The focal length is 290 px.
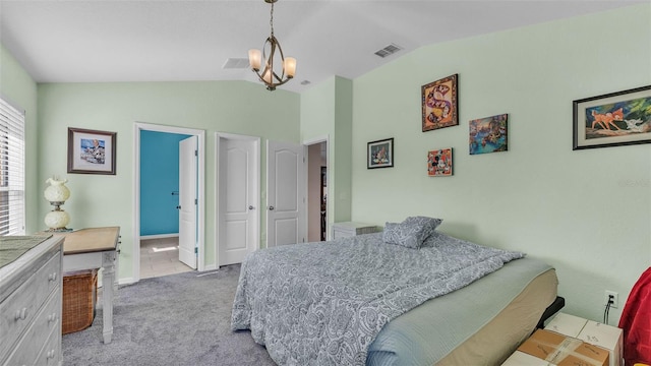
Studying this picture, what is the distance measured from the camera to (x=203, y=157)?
4199 millimetres

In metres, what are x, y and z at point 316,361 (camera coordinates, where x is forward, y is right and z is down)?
(1.56, -0.05, 0.96)

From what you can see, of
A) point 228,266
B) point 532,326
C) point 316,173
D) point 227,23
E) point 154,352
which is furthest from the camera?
point 316,173

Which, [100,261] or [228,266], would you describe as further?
[228,266]

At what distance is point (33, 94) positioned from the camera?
10.1 feet

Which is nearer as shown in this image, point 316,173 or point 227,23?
point 227,23

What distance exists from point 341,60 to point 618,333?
3.58 m

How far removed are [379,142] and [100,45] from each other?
3.18 m

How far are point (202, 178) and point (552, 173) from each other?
408cm

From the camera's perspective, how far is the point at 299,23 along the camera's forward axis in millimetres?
2932

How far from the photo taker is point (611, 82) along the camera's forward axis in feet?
7.08

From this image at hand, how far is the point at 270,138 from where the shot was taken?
4781 millimetres

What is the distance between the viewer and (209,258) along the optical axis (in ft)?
14.0

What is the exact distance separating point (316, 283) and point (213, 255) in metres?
3.09

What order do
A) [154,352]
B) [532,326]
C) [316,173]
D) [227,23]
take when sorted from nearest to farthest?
[532,326]
[154,352]
[227,23]
[316,173]

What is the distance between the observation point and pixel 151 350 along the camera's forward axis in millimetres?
2203

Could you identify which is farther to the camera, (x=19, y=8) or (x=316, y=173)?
(x=316, y=173)

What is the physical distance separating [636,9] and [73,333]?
5.02 metres

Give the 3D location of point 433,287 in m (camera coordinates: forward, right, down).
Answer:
(1.59, 0.59, 0.57)

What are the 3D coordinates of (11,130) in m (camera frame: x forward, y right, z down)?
(2.57, -2.78, -0.46)

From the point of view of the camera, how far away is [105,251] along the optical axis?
2.20 metres

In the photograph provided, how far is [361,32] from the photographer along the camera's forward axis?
3096 mm

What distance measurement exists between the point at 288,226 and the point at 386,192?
6.06 feet
